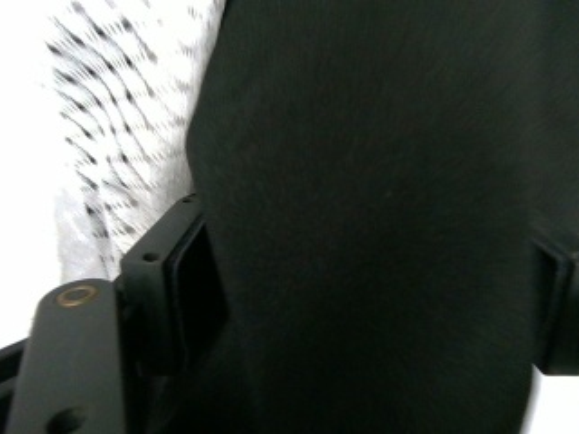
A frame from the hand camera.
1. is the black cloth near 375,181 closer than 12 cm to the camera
yes
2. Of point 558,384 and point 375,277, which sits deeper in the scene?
point 558,384
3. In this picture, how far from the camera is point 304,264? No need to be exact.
7 cm
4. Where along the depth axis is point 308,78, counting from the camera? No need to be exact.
7 cm
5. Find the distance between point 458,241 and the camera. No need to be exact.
7 cm
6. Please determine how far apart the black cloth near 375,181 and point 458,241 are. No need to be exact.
2 cm
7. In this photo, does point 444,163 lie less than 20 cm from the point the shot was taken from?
yes
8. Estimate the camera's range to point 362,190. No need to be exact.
7 cm
